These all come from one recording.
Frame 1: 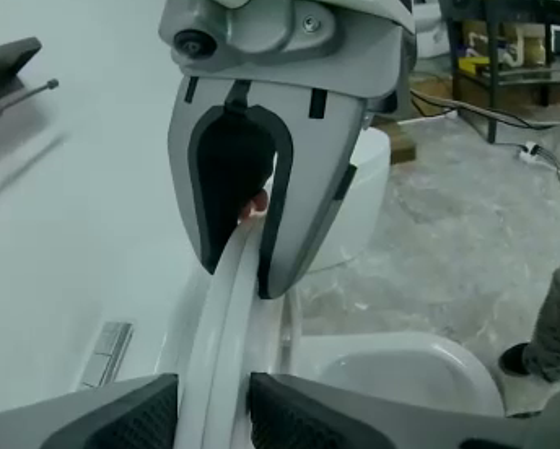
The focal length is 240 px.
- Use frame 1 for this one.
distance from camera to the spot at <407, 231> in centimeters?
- 115.4 centimetres
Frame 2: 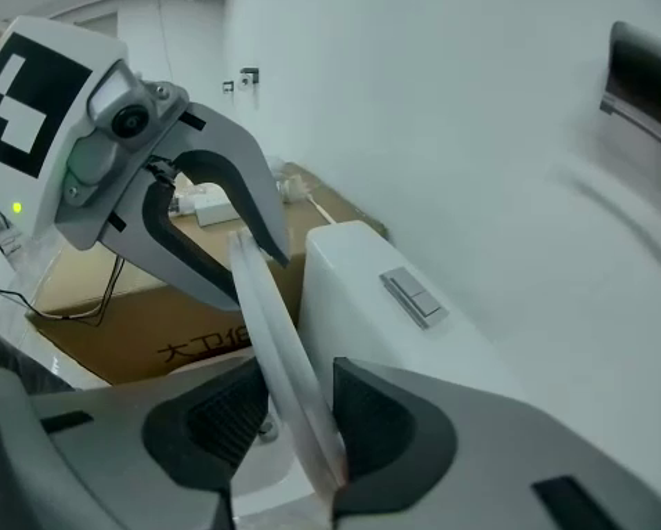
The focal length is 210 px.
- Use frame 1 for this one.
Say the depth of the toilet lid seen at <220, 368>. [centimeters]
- 9.6 centimetres
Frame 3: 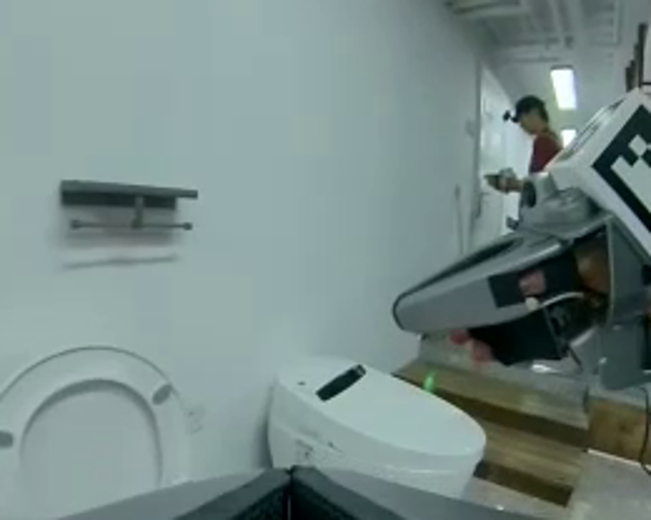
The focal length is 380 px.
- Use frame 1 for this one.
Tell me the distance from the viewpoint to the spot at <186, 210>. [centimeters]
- 13.9 centimetres
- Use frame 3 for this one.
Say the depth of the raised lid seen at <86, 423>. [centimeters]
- 52.8 centimetres
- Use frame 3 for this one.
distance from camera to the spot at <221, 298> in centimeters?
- 106.9 centimetres
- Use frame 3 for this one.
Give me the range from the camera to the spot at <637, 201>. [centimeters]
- 16.8 centimetres
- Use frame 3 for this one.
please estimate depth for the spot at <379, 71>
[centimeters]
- 164.2 centimetres
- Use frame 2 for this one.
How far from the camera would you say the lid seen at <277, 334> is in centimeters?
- 10.0 centimetres
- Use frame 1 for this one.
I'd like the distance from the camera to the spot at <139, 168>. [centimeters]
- 57.0 centimetres
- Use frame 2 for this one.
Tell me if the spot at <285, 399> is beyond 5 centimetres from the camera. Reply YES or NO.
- YES
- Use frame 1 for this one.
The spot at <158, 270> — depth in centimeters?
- 28.2 centimetres
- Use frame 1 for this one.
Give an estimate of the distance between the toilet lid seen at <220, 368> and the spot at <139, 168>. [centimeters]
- 62.1 centimetres
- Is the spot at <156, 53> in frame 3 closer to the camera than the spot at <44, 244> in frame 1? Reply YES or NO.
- NO
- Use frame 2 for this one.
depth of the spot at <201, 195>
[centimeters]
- 46.0 centimetres
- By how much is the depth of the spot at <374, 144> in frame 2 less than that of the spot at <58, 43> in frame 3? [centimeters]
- 15.2 centimetres
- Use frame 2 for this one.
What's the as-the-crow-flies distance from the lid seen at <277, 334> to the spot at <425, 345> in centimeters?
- 17.9 centimetres
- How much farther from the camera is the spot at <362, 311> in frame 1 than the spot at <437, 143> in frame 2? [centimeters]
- 59.3 centimetres
